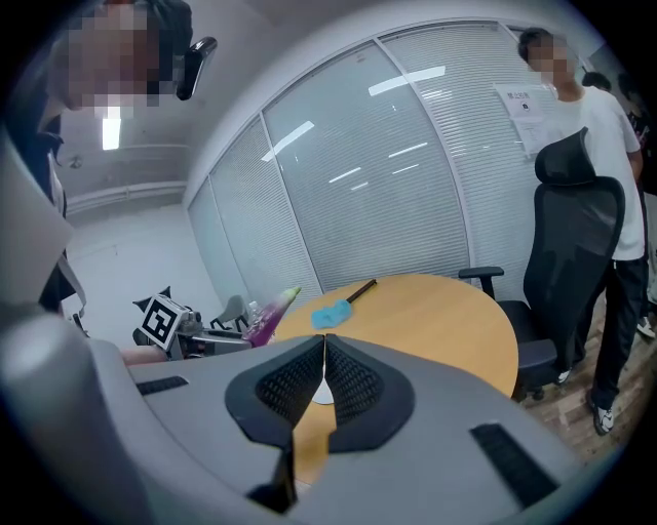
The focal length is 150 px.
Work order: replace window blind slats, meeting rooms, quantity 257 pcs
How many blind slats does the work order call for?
257 pcs

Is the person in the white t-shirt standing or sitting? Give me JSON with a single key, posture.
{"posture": "standing"}

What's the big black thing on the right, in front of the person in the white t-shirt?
It's a black office chair with a mesh back and a headrest.

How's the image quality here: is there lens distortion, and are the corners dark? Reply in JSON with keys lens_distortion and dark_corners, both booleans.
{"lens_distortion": true, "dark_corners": true}

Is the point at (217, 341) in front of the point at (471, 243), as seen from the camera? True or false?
True.

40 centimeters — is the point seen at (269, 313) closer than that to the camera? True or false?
True.

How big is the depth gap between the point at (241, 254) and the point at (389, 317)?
105.3 centimeters.

